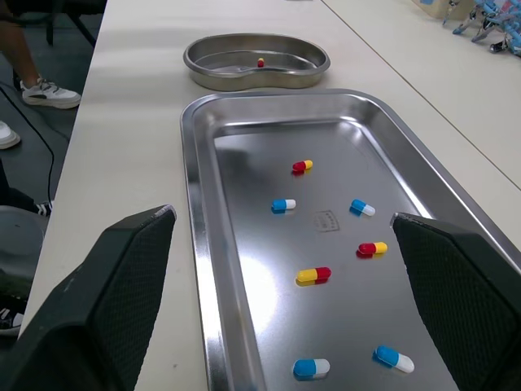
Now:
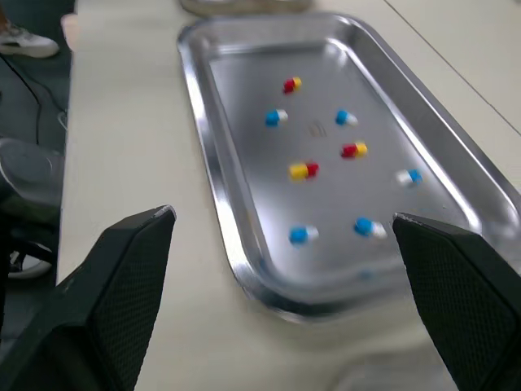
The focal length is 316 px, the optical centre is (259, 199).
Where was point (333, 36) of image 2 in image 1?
[347, 113]
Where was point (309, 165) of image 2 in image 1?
[319, 269]
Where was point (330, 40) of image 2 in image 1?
[344, 117]
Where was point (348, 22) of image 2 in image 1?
[363, 99]
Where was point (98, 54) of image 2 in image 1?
[99, 127]
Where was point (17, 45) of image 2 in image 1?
[44, 97]
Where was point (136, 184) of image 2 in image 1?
hidden
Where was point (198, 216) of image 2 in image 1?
[183, 331]
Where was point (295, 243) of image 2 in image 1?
[299, 376]
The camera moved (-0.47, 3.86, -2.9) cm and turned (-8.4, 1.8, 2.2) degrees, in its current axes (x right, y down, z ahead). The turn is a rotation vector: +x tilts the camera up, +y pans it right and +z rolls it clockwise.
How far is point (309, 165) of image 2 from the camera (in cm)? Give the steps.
Same point in image 1: (319, 269)
Lens distortion: small
Without the rotation = (319, 269) rotated by (8.4, -1.8, -2.2) degrees = (309, 219)
Parallax in y = 219 − 165 = 54 px
Pixels from centre = 219 − 199 = 20 px
Depth = (focal length × move down − pixels from centre × move ahead) / parallax = (316 × 3.86 − 20 × (-2.9)) / 54 = (1219.76 − (-58)) / 54 = 1277.76 / 54 = 23.7 cm
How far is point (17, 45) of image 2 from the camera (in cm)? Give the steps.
Same point in image 1: (44, 97)
Lens distortion: small
Without the rotation = (44, 97) rotated by (8.4, -1.8, -2.2) degrees = (10, 49)
Parallax in x = 10 − 17 = -7 px, too small to triangulate
Estimated depth ≈ 137.4 cm
